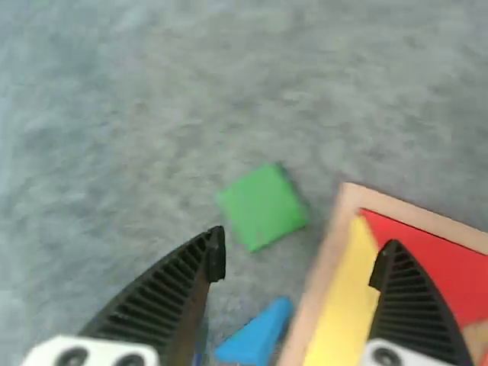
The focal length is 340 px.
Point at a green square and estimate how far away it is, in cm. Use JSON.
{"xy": [263, 209], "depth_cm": 19.1}
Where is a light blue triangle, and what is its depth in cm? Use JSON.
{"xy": [249, 346], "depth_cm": 18.4}
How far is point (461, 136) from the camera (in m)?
0.19
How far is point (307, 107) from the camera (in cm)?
21.2
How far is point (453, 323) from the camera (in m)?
0.09
